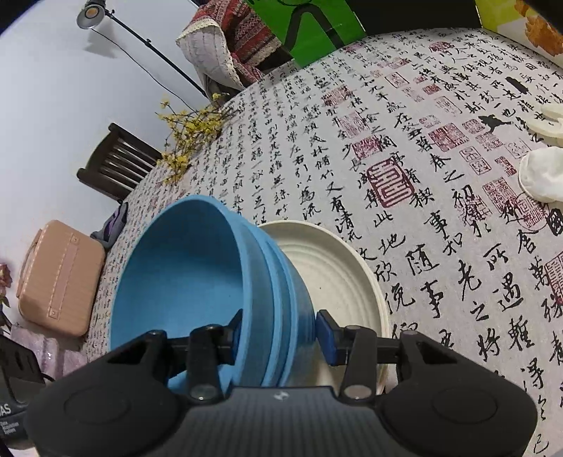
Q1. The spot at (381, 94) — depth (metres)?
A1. ~0.302 metres

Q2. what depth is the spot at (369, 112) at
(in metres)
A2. ~0.299 metres

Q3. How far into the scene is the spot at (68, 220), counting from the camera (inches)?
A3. ~30.2 inches

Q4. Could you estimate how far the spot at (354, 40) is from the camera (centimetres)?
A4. ~42.2 centimetres

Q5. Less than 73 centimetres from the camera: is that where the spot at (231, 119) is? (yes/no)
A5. yes

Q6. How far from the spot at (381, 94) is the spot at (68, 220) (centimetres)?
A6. ~109.0 centimetres

